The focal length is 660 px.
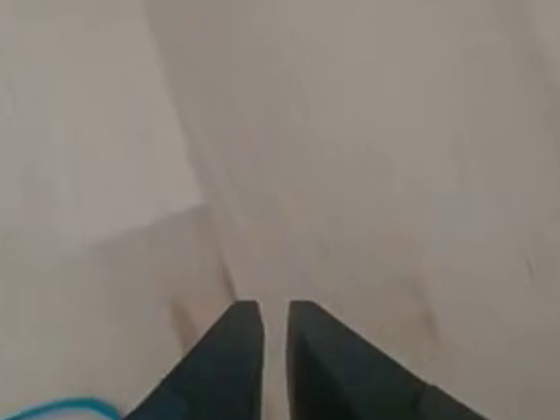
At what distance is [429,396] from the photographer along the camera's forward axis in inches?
2.89

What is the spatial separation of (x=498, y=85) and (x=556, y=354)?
0.068 metres

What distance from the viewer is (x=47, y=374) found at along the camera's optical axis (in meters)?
0.177

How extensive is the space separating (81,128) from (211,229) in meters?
0.049

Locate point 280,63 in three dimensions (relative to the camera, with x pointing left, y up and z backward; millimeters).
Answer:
(1, 40, -182)

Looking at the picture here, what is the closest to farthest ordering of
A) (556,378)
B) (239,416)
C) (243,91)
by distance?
(239,416) < (556,378) < (243,91)

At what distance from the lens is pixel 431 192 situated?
17.2 centimetres

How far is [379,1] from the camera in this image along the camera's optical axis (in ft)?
0.593

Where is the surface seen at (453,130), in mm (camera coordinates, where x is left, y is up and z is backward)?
(-44, 20, -173)

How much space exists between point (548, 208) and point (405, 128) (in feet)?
0.131

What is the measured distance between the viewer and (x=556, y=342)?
0.534 ft

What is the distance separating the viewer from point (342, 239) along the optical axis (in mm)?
173

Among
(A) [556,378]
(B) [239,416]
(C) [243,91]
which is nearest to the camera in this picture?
(B) [239,416]

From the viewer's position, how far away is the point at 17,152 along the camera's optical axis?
18.8cm

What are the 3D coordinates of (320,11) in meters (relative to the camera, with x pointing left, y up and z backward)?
(-0.010, 0.054, -0.182)

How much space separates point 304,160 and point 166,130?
0.039m

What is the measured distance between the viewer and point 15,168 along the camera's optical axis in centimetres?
18.7

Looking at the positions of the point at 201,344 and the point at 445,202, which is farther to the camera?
the point at 445,202

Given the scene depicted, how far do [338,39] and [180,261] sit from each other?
0.073 metres

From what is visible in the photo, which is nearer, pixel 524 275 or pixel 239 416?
pixel 239 416

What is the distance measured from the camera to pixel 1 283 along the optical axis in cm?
18.2

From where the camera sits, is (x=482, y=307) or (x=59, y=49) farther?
(x=59, y=49)

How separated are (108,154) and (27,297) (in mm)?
47
